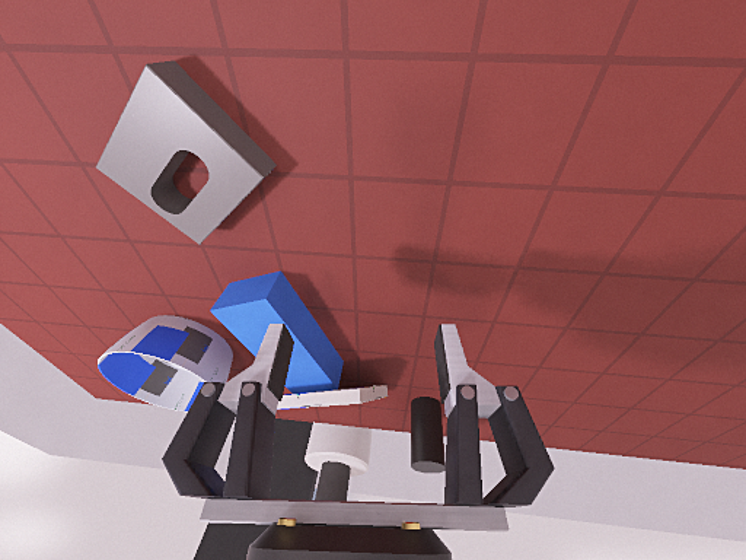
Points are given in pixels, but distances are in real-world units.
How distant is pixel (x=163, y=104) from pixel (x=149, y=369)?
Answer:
252 mm
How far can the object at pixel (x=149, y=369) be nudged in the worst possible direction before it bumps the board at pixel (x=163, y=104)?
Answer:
102 mm
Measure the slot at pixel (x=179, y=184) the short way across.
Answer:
17 mm
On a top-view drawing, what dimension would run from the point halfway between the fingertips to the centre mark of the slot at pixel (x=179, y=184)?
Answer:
107 mm
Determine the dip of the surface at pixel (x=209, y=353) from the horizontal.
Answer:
80°
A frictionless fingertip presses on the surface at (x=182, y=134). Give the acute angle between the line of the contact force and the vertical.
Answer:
0°
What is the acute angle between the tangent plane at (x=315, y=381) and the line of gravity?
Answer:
90°
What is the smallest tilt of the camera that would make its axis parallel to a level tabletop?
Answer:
49°
